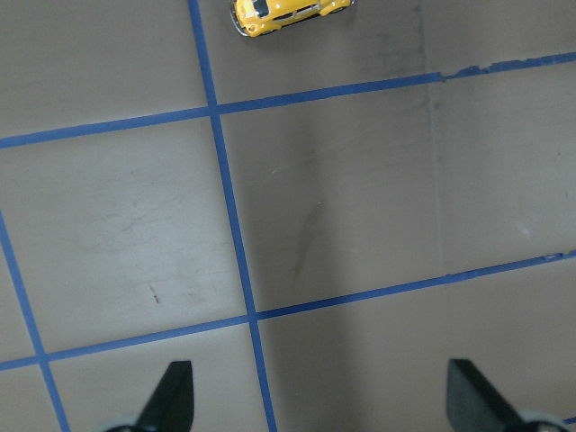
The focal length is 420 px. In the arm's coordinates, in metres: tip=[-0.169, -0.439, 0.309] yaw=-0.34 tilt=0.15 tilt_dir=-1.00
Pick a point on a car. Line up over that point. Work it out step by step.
Car: at (255, 17)
Going straight down, the gripper lands at: (266, 212)
Error right in the picture ≈ -0.010 m
Error up in the picture ≈ 0.197 m
Picture right, in the arm's axes = (cos(yaw), sin(yaw)) = (cos(-0.34), sin(-0.34)) = (0.943, -0.333)
Picture up, in the arm's axes = (-sin(yaw), cos(yaw)) = (0.333, 0.943)
Move = error right · picture right + error up · picture up = -0.010 · (0.943, -0.333) + 0.197 · (0.333, 0.943) = (0.056, 0.189) m
Target = tip + move = (-0.169, -0.439) + (0.056, 0.189) = (-0.113, -0.250) m
Length of the move = √(0.056² + 0.189²) = 0.197 m
Lined up before moving (within 0.02 m)? 0.197 ≥ 0.02, so no
